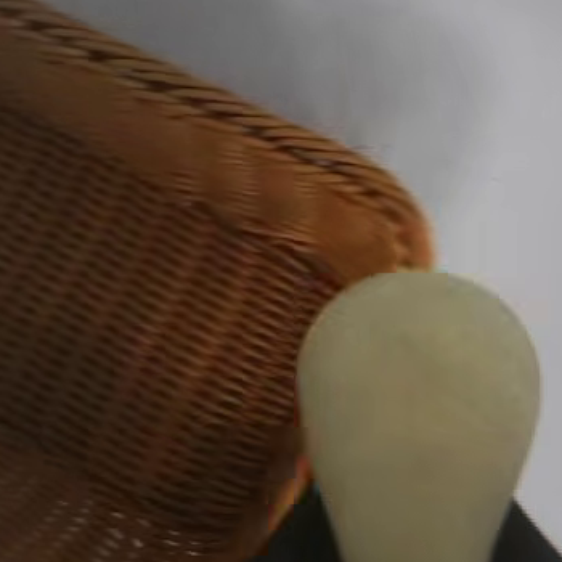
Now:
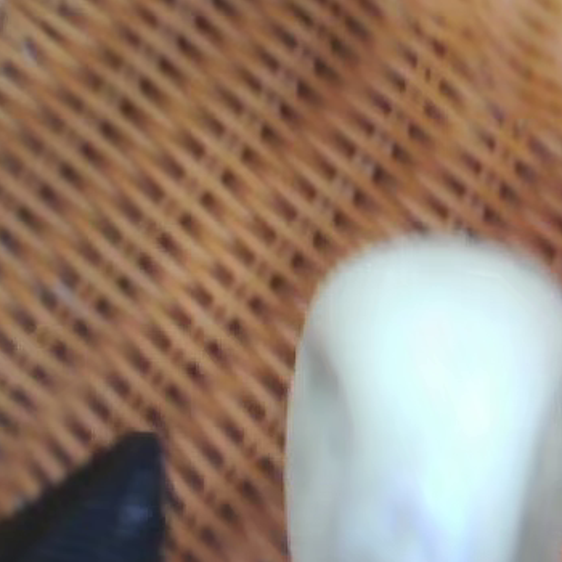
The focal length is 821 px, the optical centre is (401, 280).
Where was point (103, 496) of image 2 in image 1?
on the gripper
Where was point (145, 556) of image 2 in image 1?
on the gripper
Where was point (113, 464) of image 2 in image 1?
on the gripper
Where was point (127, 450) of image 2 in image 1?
on the gripper
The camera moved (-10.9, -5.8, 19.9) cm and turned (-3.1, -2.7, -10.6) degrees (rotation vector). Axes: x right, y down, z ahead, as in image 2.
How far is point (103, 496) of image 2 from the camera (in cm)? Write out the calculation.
Same point in image 1: it moves with the camera, so can't triangulate
Estimated depth ≈ 9.9 cm
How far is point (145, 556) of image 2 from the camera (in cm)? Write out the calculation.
Same point in image 1: it moves with the camera, so can't triangulate
Estimated depth ≈ 11.4 cm
